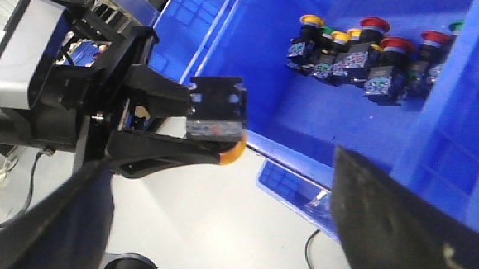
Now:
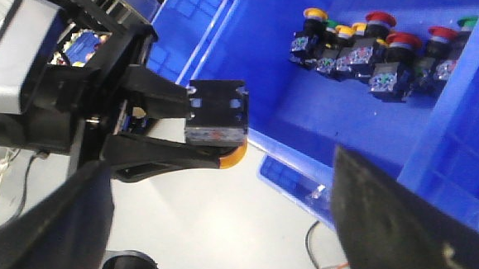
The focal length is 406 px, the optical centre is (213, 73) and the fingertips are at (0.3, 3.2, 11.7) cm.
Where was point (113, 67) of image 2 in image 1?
[116, 67]
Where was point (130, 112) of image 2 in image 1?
[132, 111]
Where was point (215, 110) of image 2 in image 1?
[214, 105]
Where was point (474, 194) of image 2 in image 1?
[465, 189]
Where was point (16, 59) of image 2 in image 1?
[24, 57]
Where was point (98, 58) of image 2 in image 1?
[99, 58]
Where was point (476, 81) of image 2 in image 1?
[464, 79]
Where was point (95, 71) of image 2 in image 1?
[99, 70]
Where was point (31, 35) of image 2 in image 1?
[38, 33]
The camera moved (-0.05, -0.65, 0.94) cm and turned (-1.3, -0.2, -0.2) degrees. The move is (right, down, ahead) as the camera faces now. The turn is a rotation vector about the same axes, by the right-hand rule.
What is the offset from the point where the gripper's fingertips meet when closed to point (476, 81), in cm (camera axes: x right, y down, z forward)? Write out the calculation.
In image 1: (464, 79)
Lens distortion: small
Corrected for the turn = (464, 79) rotated by (1.3, 0.2, 0.2) degrees = (466, 71)
Parallax in x = 466 - 476 = -10 px
Pixels from centre = 466 - 213 = 253 px
Depth = (focal length * move right - pixels from centre * move ahead) / parallax = (406 * (-0.05) - 253 * 0.94) / (-10) = (-20.3 - 237.82) / (-10) = -258.12 / (-10) = 25.8 cm
Right of the camera: about 16.5 cm
Down from the camera: about 0.5 cm
Offset = (right, down, depth) - fingertips = (16.5, 0.5, 25.8) - (0.3, 3.2, 11.7) = (16.2, -2.7, 14.1) cm
Between the fingers? no
